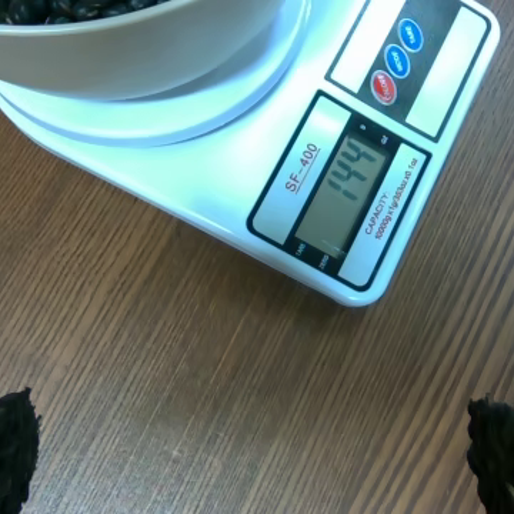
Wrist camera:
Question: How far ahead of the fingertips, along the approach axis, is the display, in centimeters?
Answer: About 10.5 cm.

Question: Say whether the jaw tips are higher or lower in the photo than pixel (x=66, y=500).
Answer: The jaw tips are higher in the photo.

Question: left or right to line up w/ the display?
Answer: right

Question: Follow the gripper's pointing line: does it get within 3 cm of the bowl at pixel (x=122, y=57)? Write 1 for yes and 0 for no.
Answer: 0

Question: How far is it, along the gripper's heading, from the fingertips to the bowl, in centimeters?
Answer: 5.8 cm or so.

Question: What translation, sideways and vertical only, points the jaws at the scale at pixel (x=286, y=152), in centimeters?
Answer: Shift it 1.0 cm right and 2.8 cm up.

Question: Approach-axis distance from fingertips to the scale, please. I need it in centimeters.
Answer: Approximately 11.6 cm.

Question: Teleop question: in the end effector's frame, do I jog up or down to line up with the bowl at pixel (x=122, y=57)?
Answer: Move the gripper up.

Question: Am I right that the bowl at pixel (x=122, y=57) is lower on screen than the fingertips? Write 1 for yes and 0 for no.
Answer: 0.

